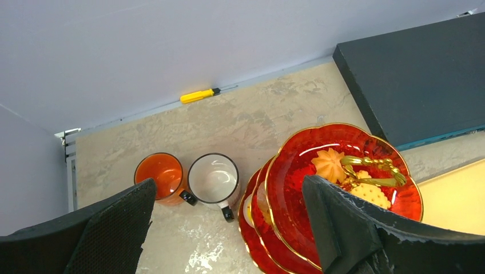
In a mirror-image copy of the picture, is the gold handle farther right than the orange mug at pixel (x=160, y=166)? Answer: no
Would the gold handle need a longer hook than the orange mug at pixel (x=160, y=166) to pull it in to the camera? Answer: no
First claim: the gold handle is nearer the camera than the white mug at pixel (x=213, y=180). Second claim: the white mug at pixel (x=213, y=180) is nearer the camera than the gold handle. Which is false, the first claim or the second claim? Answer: the second claim
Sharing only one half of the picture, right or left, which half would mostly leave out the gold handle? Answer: left
